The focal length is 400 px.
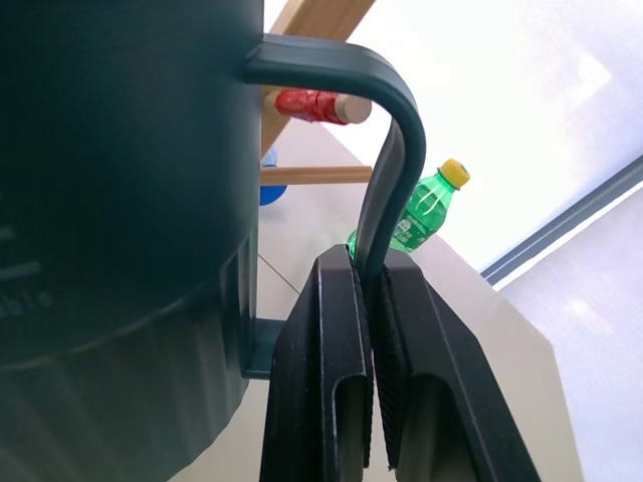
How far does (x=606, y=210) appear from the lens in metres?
0.78

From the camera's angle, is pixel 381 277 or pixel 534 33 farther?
pixel 534 33

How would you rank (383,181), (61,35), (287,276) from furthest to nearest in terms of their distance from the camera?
(287,276) → (383,181) → (61,35)

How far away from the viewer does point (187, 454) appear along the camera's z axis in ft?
0.33

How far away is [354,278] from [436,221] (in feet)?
1.12

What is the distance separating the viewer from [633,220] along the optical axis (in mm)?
766

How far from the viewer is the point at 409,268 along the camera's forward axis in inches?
3.06

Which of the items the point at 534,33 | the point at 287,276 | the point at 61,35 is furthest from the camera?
the point at 534,33

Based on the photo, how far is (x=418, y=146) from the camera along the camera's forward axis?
2.41 inches

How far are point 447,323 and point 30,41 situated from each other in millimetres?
68

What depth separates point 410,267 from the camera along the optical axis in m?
0.08

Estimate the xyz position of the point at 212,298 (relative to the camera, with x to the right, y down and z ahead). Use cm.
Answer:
(-1.9, 1.0, 7.1)

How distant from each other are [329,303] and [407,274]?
0.057 ft

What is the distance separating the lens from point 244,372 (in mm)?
99

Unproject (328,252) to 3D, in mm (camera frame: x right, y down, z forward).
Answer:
(3, 3, 86)

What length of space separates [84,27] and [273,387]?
5.2 centimetres

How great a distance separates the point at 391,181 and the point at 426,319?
0.02 meters

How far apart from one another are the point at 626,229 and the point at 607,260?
0.07m

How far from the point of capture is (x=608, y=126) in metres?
0.73

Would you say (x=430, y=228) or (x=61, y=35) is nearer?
(x=61, y=35)

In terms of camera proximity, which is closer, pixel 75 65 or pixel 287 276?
pixel 75 65

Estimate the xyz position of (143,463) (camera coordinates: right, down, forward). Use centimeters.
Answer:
(-4.0, 5.1, 9.0)

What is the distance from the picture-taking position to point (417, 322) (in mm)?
66
